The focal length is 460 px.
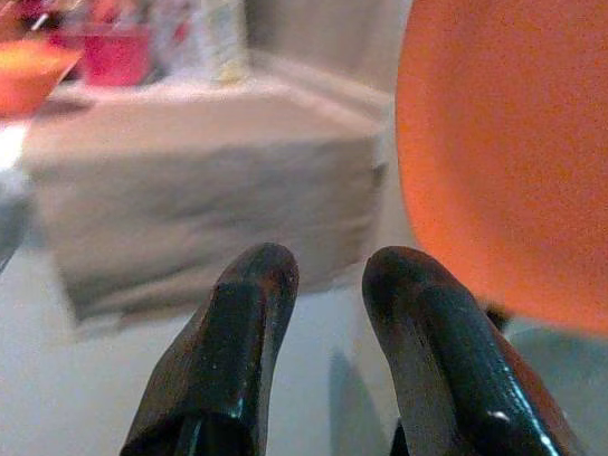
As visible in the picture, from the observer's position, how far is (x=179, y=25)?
689 millimetres

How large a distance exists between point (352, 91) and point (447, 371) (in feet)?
1.612

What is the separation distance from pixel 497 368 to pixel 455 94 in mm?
243

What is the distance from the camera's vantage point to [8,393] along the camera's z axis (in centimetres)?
46.3

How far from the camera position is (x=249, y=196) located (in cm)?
44.4

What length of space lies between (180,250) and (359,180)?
19.9 centimetres

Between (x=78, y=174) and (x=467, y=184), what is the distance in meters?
0.306

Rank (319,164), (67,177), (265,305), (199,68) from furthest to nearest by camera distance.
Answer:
(199,68)
(319,164)
(67,177)
(265,305)

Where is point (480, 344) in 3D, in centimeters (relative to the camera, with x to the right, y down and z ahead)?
(2.5, 1.6, 6.4)

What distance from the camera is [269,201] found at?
45.6cm

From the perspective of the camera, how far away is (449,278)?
8.0 centimetres

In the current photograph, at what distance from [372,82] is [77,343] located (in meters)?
0.415

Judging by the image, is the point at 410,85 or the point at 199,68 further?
the point at 199,68

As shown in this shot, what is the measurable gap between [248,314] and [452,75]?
0.246 meters

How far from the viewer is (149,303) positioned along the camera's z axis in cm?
46.3

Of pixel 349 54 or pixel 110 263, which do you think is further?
pixel 349 54

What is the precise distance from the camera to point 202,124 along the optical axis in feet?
1.543

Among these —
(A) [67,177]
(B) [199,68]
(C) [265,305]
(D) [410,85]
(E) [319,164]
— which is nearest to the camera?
(C) [265,305]

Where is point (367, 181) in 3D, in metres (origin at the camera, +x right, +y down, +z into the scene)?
(0.067, -0.050, 0.489)

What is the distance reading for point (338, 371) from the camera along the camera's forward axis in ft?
2.063

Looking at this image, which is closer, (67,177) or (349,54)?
(67,177)

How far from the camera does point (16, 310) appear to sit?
423mm

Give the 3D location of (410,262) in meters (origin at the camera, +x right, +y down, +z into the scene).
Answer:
(0.021, 0.007, 0.089)
